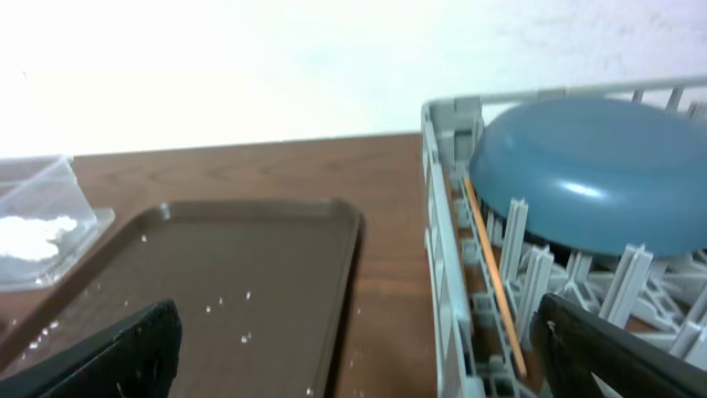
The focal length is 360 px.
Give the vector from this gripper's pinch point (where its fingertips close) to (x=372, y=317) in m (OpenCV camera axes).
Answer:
(0.019, 0.068, 0.210)

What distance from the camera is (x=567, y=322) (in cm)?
7.9

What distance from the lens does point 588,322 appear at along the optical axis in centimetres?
7.4

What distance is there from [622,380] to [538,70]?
0.563m

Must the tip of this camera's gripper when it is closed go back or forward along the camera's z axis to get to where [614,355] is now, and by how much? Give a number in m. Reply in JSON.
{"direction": "back", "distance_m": 0.030}

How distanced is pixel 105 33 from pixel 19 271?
0.405 metres

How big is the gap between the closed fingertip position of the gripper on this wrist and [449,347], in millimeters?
114

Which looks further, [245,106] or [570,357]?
[245,106]

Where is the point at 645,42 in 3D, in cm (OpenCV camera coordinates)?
(40.5, -21.2, 48.6)

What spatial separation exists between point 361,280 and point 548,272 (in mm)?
170

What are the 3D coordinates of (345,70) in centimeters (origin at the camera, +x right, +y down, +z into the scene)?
(-0.8, -20.1, 56.7)

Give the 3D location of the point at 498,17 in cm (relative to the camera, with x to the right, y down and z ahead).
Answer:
(20.7, -25.1, 49.7)

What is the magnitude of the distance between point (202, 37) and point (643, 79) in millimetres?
666

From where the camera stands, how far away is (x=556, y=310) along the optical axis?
83 millimetres

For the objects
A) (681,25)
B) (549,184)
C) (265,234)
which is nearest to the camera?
(549,184)

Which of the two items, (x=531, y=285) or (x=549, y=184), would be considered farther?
(x=549, y=184)

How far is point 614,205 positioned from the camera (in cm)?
24.2

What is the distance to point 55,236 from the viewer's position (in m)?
0.443

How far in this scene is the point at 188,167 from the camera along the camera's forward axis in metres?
0.614

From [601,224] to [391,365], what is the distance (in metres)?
0.180

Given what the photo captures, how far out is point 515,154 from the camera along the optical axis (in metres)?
0.291

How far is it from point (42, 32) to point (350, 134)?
554mm

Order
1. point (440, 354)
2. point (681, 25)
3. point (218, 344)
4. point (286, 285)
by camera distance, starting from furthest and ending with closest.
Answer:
point (681, 25) → point (286, 285) → point (218, 344) → point (440, 354)

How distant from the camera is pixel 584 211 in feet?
0.820

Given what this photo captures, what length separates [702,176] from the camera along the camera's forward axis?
0.240 metres

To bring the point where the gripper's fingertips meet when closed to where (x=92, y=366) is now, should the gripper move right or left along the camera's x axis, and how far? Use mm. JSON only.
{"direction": "left", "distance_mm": 47}

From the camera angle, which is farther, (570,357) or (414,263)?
(414,263)
